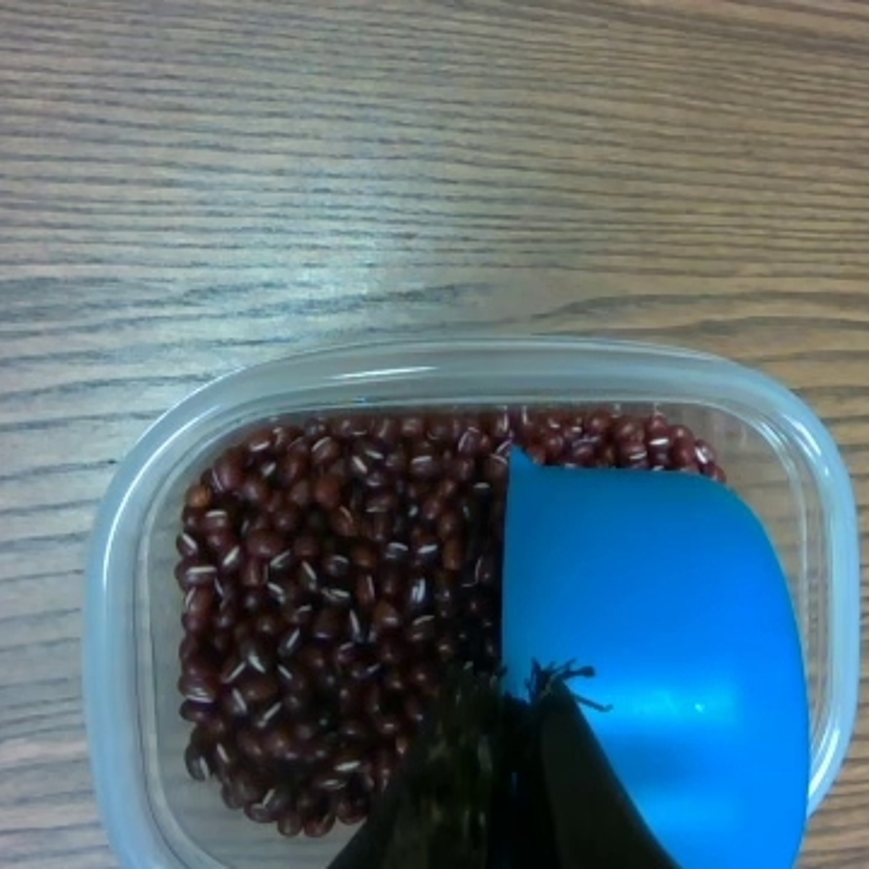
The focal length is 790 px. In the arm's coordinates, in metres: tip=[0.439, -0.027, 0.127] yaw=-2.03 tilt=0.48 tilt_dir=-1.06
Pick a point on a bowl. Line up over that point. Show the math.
Bowl: at (170, 821)
Where the gripper would land: (421, 573)
Gap right in the picture ≈ -0.049 m
Gap up in the picture ≈ -0.040 m
Picture right, in the arm's axes = (cos(yaw), sin(yaw)) = (cos(-2.03), sin(-2.03)) = (-0.443, -0.896)
Picture up, in the arm's axes = (-sin(yaw), cos(yaw)) = (0.896, -0.443)
Move = gap right · picture right + gap up · picture up = -0.049 · (-0.443, -0.896) + (-0.040) · (0.896, -0.443) = (-0.014, 0.062) m
Target = tip + move = (0.439, -0.027) + (-0.014, 0.062) = (0.425, 0.035) m
Distance to move = √((-0.014)² + 0.062²) = 0.064 m
Already lined up (within 0.02 m)? 0.064 ≥ 0.02, so no
